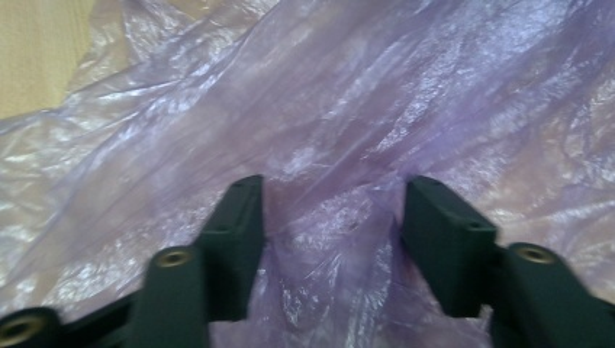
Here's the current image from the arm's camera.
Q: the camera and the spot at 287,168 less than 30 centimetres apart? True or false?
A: true
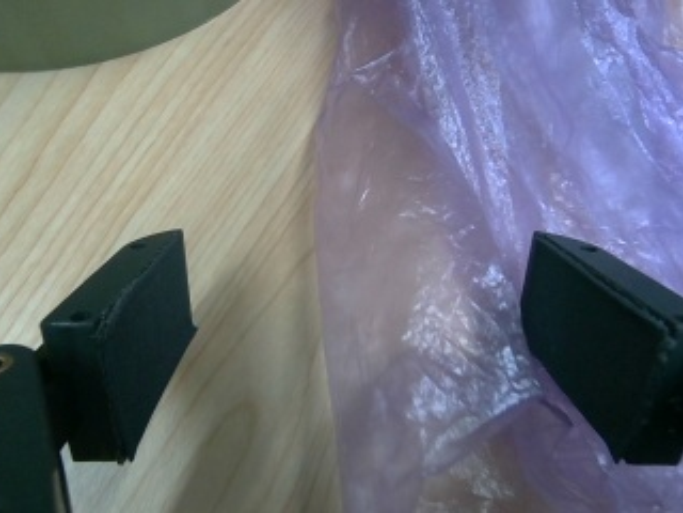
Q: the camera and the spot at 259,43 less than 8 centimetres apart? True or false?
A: false
